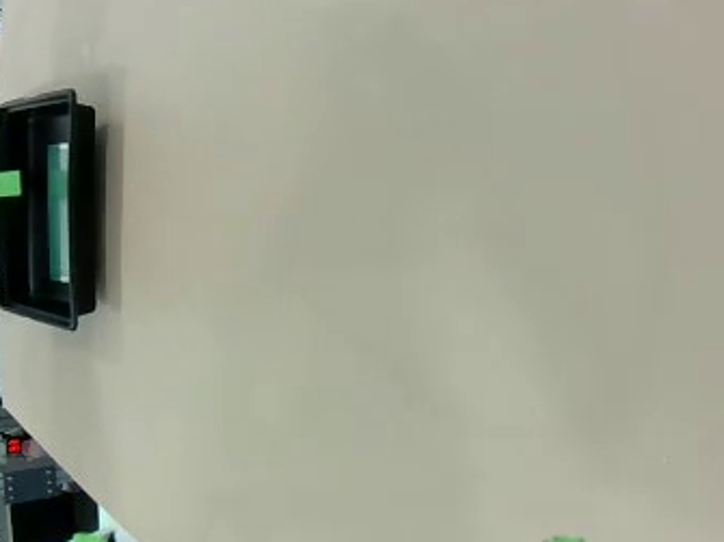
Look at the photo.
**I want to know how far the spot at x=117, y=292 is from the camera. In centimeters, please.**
58.8

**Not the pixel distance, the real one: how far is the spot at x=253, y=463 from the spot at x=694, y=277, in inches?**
11.5

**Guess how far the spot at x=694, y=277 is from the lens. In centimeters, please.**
23.5

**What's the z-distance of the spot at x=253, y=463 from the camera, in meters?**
0.443

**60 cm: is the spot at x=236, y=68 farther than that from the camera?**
no

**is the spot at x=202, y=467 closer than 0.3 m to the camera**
no

